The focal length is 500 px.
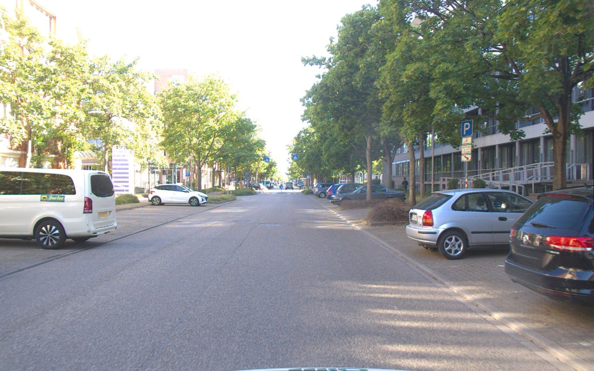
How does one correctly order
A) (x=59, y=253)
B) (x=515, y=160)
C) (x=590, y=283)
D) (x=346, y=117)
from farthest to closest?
(x=515, y=160) > (x=346, y=117) > (x=59, y=253) > (x=590, y=283)

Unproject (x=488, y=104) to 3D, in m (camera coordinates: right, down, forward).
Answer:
(7.72, -3.06, 20.68)

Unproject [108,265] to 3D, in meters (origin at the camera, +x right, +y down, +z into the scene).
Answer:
(-3.79, 1.55, 9.80)

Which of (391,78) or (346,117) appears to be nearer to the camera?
(391,78)

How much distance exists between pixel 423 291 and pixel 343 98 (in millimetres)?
14891

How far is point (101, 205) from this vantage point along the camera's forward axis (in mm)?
12502

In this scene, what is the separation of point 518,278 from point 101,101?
30665 mm

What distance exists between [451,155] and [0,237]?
1886 inches

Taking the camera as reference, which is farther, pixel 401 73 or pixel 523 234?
pixel 401 73

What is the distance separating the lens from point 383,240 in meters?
14.0

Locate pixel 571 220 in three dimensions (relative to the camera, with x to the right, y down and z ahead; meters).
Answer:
(2.94, 0.40, 5.45)

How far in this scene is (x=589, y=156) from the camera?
103 ft

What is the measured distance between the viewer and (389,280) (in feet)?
27.1

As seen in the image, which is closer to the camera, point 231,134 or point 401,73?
point 401,73

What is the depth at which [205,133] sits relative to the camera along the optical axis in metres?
39.1

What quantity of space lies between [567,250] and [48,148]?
34915 millimetres

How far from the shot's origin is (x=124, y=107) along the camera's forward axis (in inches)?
1499

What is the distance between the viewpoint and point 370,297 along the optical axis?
273 inches

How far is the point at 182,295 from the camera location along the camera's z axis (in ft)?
22.7

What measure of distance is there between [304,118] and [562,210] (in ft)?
87.5

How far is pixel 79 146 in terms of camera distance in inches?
1521

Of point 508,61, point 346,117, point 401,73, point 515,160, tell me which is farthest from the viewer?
point 515,160

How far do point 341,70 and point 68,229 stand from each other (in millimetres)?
10567
